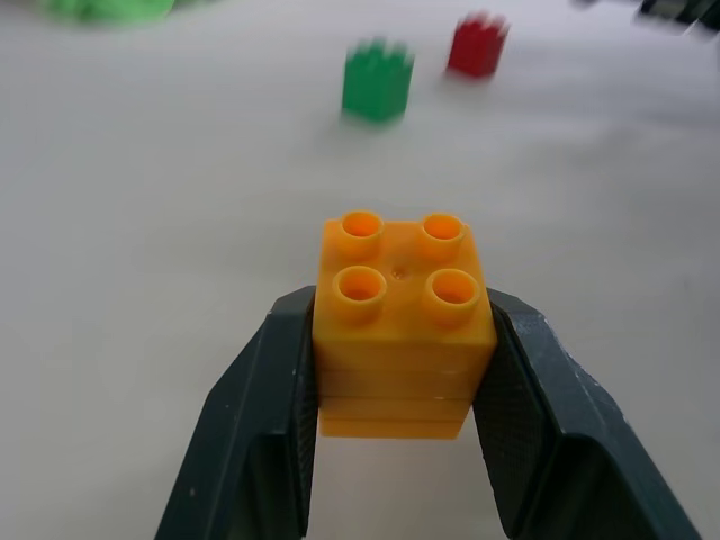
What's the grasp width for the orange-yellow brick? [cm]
3.1
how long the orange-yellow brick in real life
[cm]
4.6
